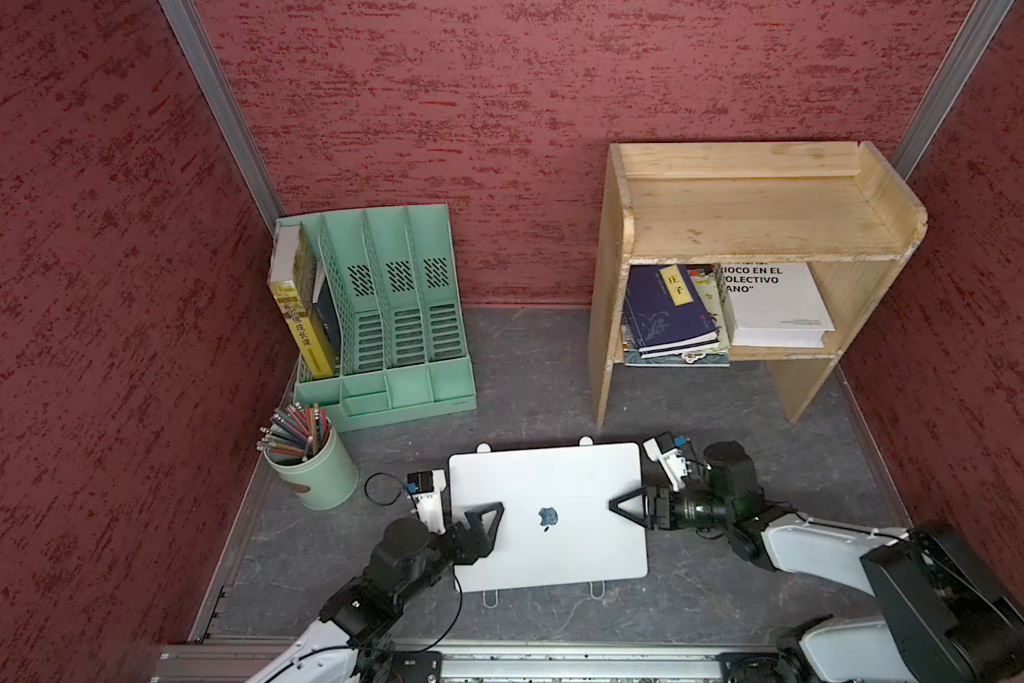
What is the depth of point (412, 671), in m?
0.76
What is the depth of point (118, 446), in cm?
68.9
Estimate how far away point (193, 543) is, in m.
0.84
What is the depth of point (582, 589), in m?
0.83
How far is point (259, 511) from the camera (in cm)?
93.1
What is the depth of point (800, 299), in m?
0.90
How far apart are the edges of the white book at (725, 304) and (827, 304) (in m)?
0.17
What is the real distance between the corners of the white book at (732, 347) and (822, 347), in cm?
15.1
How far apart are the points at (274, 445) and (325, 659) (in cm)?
37.2
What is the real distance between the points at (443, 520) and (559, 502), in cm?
18.4
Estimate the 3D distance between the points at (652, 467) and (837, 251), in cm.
40.5
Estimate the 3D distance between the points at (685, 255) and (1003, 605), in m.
0.48
